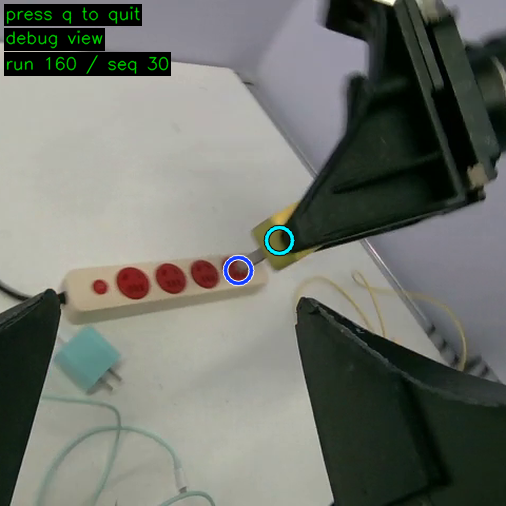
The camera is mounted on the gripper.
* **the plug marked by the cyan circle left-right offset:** 4.9 centimeters right
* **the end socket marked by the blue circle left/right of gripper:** right
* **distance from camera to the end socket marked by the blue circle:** 49.6 centimeters
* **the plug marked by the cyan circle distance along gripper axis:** 5.9 centimeters
